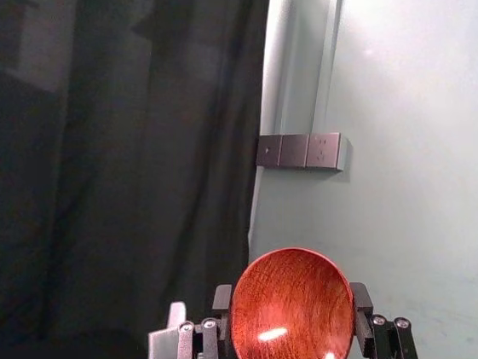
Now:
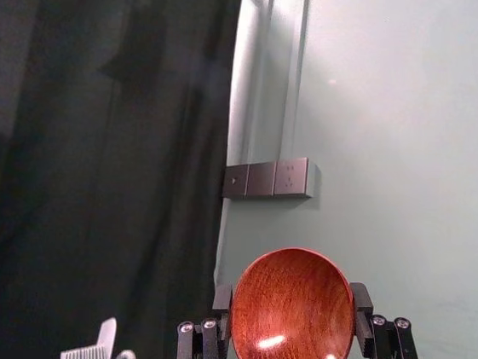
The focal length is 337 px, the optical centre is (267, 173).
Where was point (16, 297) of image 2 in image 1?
[81, 254]
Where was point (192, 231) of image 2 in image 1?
[228, 197]
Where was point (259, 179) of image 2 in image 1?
[292, 151]
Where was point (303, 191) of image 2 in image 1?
[335, 165]
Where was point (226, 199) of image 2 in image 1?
[259, 167]
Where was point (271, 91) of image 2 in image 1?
[305, 59]
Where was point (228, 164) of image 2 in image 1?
[262, 133]
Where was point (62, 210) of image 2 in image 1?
[112, 179]
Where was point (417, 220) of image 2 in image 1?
[444, 200]
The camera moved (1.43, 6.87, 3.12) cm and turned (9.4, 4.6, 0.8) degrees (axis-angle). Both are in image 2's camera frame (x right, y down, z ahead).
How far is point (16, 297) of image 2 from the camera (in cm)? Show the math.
In image 1: (81, 254)
Lens distortion: small
Without the rotation = (81, 254) rotated by (-9.4, -4.6, -0.8) degrees = (33, 325)
Parallax in y = 325 - 297 = 28 px
Pixels from centre = 325 - 173 = 152 px
Depth = (focal length × move down - pixels from centre × move ahead) / parallax = (337 × 6.87 - 152 × 3.12) / 28 = (2315.19 - 474.24) / 28 = 1840.95 / 28 = 65.7 cm
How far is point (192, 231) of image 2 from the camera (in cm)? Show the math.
In image 1: (228, 197)
Lens distortion: small
Without the rotation = (228, 197) rotated by (-9.4, -4.6, -0.8) degrees = (200, 255)
Parallax in y = 255 - 231 = 24 px
Pixels from centre = 255 - 173 = 82 px
Depth = (focal length × move down - pixels from centre × move ahead) / parallax = (337 × 6.87 - 82 × 3.12) / 24 = (2315.19 - 255.84) / 24 = 2059.35 / 24 = 85.8 cm
